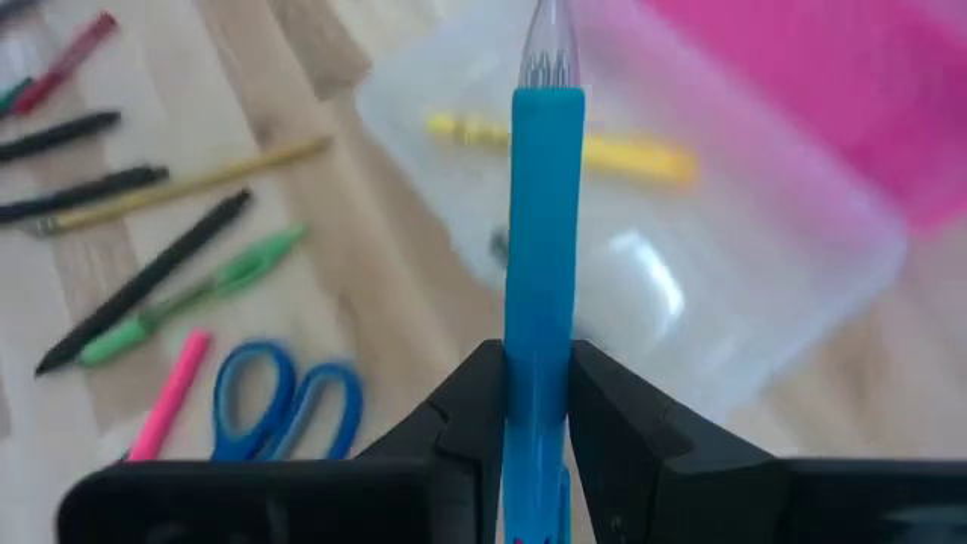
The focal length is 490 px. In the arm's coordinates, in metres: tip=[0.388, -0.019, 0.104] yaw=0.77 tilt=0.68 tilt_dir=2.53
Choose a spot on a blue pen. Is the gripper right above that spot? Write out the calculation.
Blue pen: at (540, 227)
Where the gripper would land: (532, 358)
Offset right in the image: about 0.003 m
Offset up in the image: about 0.021 m
Image right, in the arm's axes = (cos(yaw), sin(yaw)) = (cos(0.77), sin(0.77)) = (0.718, 0.696)
Image up, in the arm's axes = (-sin(yaw), cos(yaw)) = (-0.696, 0.718)
Move = offset right * image right + offset up * image up = 0.003 * (0.718, 0.696) + 0.021 * (-0.696, 0.718) = (-0.012, 0.017) m
New position = tip + move = (0.388, -0.019) + (-0.012, 0.017) = (0.376, -0.002) m
Length of the move = sqrt((-0.012)^2 + 0.017^2) = 0.021 m
Lined up (within 0.02 m)? 0.021 >= 0.02, so no
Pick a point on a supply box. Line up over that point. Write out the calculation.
Supply box: at (756, 287)
Where the gripper would land: (532, 358)
Offset right in the image: about 0.093 m
Offset up in the image: about 0.045 m
Image right, in the arm's axes = (cos(yaw), sin(yaw)) = (cos(0.77), sin(0.77)) = (0.718, 0.696)
Image up, in the arm's axes = (-sin(yaw), cos(yaw)) = (-0.696, 0.718)
Move = offset right * image right + offset up * image up = 0.093 * (0.718, 0.696) + 0.045 * (-0.696, 0.718) = (0.035, 0.097) m
New position = tip + move = (0.388, -0.019) + (0.035, 0.097) = (0.423, 0.078) m
Length of the move = sqrt(0.035^2 + 0.097^2) = 0.103 m
Lined up before the move (within 0.02 m)? 0.103 >= 0.02, so no
